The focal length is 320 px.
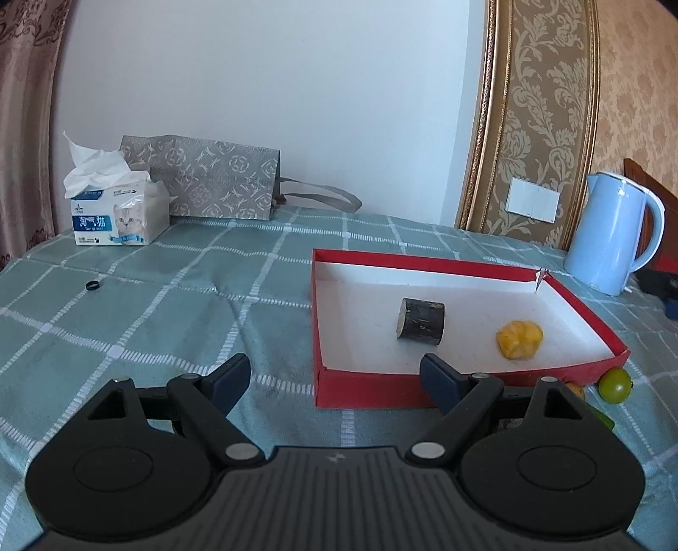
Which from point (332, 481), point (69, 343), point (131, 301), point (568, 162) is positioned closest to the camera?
point (332, 481)

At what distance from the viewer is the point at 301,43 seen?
61.4 centimetres

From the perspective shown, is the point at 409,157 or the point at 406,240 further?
the point at 409,157

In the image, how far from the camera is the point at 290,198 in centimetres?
62.2

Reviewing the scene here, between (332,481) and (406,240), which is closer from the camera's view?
(332,481)

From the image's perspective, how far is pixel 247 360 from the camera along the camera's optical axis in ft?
0.43

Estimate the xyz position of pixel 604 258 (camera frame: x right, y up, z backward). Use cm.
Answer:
(52.0, 4.7, -45.1)

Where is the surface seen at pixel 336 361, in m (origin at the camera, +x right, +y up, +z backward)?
(0.000, -0.057, -0.228)

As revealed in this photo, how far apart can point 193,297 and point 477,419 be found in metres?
0.27

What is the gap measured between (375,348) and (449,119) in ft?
2.32

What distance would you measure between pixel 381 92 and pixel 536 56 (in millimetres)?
441

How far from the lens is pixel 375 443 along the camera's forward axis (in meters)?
0.17

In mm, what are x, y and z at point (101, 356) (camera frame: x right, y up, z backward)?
(-177, -55, -187)

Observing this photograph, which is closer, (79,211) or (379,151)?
(79,211)

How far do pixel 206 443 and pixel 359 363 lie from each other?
0.17m

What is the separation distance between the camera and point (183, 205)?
45.6 cm

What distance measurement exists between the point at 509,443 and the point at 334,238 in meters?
0.43

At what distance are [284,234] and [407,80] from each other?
0.54 m

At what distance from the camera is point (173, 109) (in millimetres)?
667

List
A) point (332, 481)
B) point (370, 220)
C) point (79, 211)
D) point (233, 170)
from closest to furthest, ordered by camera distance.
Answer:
1. point (332, 481)
2. point (79, 211)
3. point (233, 170)
4. point (370, 220)

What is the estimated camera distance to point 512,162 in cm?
66.1

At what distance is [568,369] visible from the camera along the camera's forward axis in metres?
0.19

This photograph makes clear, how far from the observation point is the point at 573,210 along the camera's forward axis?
70.8cm
